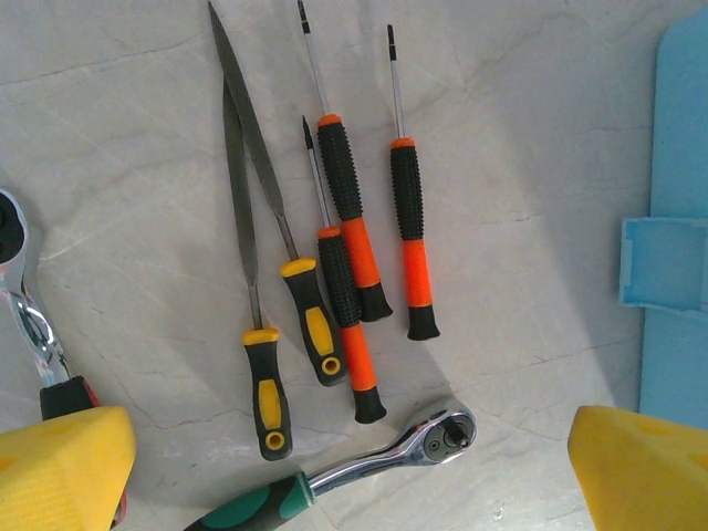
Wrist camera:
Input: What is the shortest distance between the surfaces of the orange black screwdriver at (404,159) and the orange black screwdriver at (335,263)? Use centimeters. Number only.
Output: 2
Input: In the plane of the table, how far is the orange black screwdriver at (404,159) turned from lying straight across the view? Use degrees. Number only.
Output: 82
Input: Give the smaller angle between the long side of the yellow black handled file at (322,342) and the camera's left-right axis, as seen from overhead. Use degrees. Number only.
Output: 73
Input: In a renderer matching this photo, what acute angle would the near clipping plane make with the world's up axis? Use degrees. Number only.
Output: 75
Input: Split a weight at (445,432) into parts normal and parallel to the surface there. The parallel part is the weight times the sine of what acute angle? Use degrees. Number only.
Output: 3
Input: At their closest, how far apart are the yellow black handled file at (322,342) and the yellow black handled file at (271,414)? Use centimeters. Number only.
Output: 1
